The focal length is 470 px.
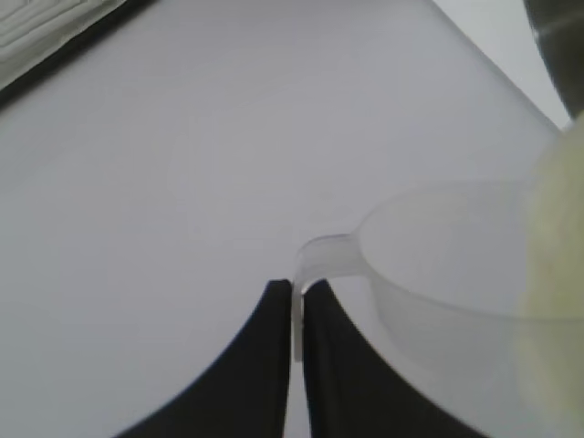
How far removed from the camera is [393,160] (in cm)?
49.0

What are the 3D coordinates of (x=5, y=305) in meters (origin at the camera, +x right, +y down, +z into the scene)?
(-0.287, 0.097, 0.467)

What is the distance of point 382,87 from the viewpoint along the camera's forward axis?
1.818 feet

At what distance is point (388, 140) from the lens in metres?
0.507

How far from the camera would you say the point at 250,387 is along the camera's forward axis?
0.242 ft

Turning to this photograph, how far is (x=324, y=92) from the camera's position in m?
0.565

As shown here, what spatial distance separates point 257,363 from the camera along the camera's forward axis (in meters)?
0.081

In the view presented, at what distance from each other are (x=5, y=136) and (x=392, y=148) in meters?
0.490

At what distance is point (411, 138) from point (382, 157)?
40 millimetres

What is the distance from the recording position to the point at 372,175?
0.482 m

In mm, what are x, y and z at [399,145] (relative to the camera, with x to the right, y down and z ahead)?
(107, -65, 500)

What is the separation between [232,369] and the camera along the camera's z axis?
0.266 ft

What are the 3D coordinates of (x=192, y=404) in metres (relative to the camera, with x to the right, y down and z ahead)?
(-0.015, 0.029, 0.069)

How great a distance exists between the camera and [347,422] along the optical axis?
63 millimetres
